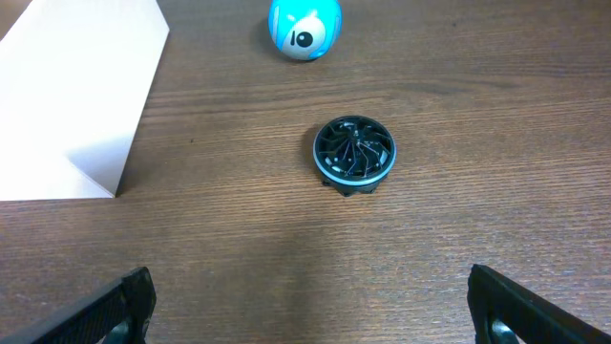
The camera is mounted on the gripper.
how far is the blue ball in front of gripper along the direction its pointing
Report lengths in centimeters. around 18.5 cm
Quick one: in the hand's frame, is the blue ball up or down from the tool line, and how far? Report lengths in centimeters. up 7.8 cm
